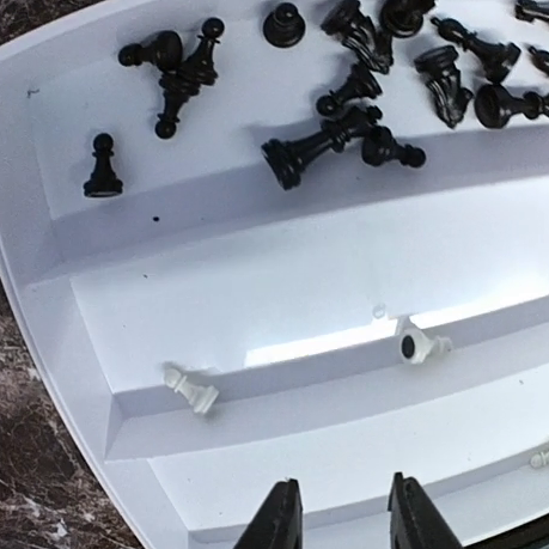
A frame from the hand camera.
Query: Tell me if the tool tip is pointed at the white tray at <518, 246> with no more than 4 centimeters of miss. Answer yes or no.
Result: No
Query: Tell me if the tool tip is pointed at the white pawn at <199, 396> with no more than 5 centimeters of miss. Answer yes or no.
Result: No
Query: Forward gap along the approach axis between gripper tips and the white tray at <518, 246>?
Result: 10.4 centimeters
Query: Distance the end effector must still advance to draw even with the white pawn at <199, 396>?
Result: 6.8 centimeters
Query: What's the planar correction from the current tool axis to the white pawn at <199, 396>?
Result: Left: 6.2 centimeters, down: 2.7 centimeters
